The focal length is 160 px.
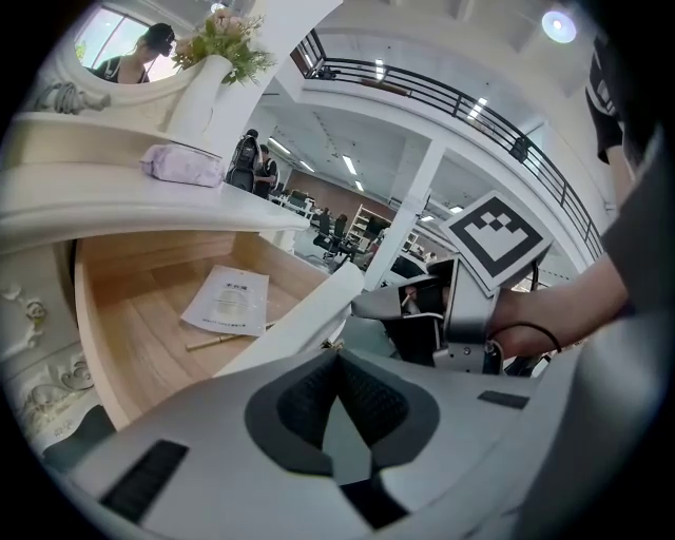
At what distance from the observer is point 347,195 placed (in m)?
4.528

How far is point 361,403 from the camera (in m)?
0.076

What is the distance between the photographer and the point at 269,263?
0.319m

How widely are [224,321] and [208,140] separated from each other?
0.596 metres

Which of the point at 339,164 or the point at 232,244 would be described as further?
the point at 339,164

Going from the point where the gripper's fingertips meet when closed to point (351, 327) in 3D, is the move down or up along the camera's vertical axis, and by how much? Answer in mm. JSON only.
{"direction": "down", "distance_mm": 484}

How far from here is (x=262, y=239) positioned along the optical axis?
1.045ft

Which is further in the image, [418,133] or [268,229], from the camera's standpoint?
[418,133]

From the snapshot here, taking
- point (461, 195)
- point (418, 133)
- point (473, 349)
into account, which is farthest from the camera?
point (461, 195)

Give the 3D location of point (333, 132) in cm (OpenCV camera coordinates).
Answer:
(-4.2, -291.9, 286.9)

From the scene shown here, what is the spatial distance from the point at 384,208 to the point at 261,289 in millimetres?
4729

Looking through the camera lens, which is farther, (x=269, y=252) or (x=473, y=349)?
(x=269, y=252)

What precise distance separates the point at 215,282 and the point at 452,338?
1.036ft

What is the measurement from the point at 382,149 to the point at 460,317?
376.6 cm

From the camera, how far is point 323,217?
3174 millimetres

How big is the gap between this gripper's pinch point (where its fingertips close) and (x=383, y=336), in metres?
1.446

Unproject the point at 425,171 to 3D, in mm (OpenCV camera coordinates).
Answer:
(1171, -1230, 1729)

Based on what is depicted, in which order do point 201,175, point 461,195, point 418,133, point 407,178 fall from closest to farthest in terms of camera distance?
point 201,175 < point 418,133 < point 461,195 < point 407,178

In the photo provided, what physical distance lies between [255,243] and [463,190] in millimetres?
3829

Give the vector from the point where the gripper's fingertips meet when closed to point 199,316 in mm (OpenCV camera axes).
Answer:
(-182, 13, 52)

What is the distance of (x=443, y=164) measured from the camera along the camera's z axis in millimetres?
2145

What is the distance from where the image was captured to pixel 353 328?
1311mm

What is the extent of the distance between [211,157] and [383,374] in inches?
17.14

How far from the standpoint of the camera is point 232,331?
16.9 centimetres

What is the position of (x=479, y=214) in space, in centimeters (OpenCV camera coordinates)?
(10.9, -3.9, 9.3)

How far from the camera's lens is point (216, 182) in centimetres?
28.0

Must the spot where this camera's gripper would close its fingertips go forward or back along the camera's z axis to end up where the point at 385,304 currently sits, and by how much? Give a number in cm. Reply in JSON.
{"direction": "forward", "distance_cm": 2.9}
